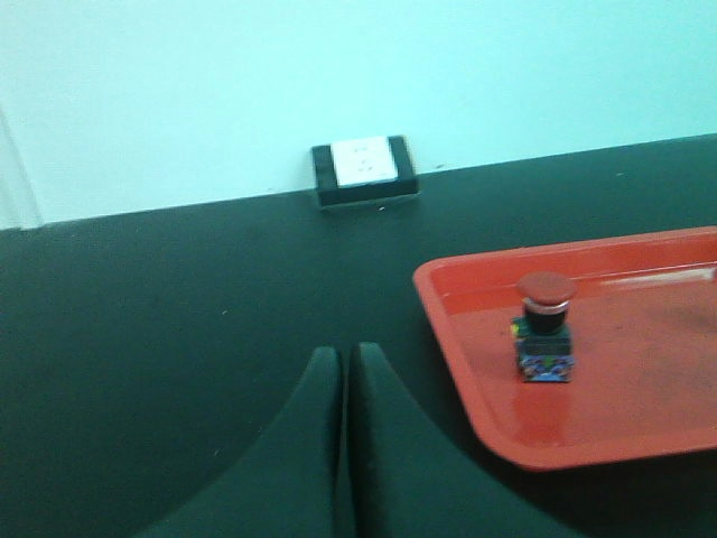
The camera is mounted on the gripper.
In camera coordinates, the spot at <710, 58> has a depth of 34.7 in.
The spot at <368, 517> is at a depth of 3.2 in.
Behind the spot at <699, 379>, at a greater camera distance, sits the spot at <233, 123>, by 17.2 in.
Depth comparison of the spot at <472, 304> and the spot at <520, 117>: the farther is the spot at <520, 117>.
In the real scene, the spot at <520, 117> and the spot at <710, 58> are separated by 12.5 in, point to point.
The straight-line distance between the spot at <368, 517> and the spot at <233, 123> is 31.6 in.
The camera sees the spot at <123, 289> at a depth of 24.9 in.
